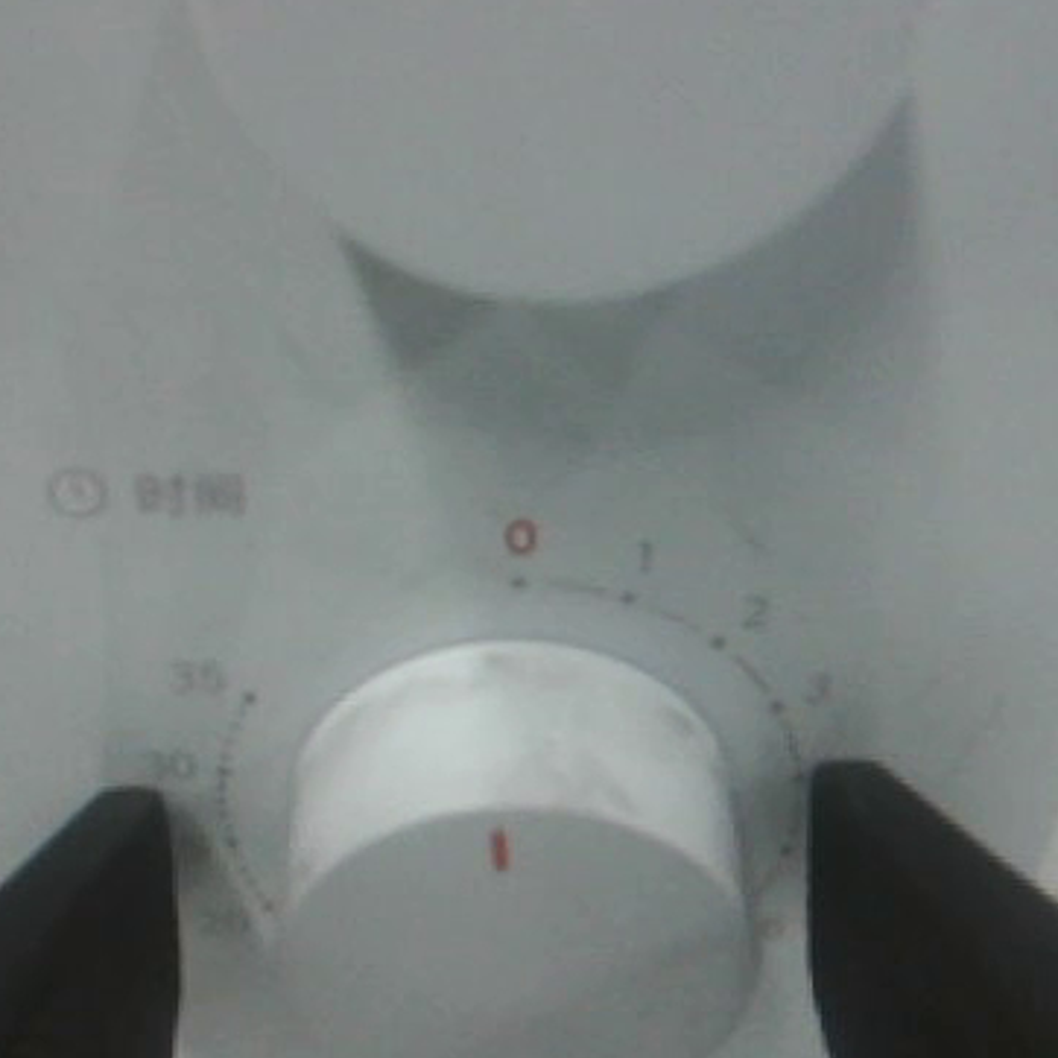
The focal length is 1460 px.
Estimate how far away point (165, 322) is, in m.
0.095
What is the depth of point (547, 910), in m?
0.103
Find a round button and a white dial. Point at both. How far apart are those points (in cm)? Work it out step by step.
Round button: at (553, 74), depth ~ 7.3 cm
White dial: at (515, 936), depth ~ 10.4 cm
Difference across the image ~ 5.2 cm
Depth difference = 10.4 - 7.3 = 3.1 cm
Total distance = sqrt(difference across the image**2 + depth difference**2) = sqrt(5.2**2 + 3.1**2) = 6.1 cm
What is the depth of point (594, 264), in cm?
7.8
